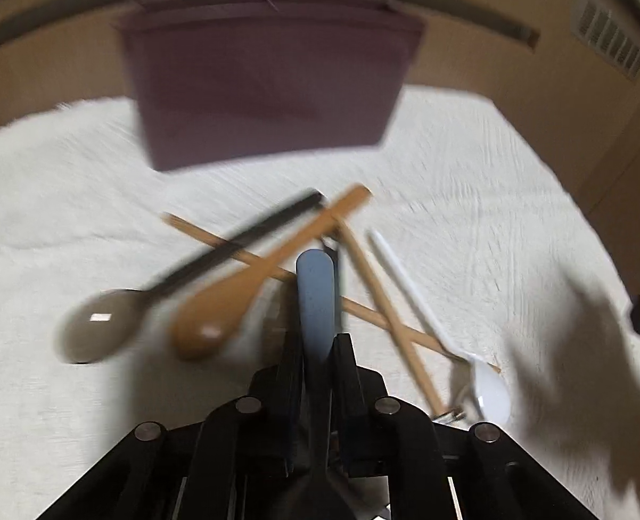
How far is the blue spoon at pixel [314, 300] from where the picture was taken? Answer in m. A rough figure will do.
0.13 m

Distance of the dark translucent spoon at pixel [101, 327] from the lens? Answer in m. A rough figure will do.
0.13 m

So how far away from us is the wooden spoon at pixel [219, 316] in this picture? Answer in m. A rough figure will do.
0.14 m

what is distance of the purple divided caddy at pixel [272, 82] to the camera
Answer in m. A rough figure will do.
0.16 m

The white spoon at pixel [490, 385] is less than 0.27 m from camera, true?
yes

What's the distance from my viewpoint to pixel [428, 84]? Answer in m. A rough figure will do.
0.31 m

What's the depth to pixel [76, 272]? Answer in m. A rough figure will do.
0.14 m

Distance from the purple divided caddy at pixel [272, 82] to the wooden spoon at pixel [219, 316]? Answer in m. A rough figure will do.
0.13 m

